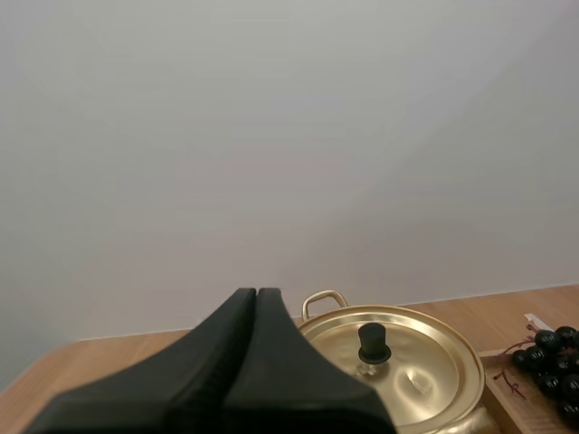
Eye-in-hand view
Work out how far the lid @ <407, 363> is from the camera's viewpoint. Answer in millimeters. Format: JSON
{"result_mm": 294}
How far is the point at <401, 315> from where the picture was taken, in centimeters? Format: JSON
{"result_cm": 36.2}
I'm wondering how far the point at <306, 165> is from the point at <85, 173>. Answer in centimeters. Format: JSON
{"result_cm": 28.1}
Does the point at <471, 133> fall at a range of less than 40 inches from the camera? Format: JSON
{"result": true}
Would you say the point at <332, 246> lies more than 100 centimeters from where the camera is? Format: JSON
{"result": false}
